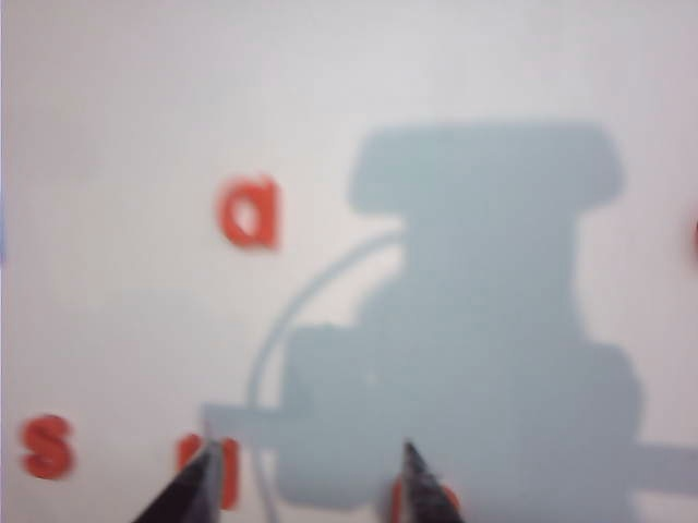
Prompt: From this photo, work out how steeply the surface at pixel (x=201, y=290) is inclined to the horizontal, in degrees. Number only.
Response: 0

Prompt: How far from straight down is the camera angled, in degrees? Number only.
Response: 13

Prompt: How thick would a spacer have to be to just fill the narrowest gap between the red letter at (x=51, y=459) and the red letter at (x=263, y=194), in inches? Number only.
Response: 4.1

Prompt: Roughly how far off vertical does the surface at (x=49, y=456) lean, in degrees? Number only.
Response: 88

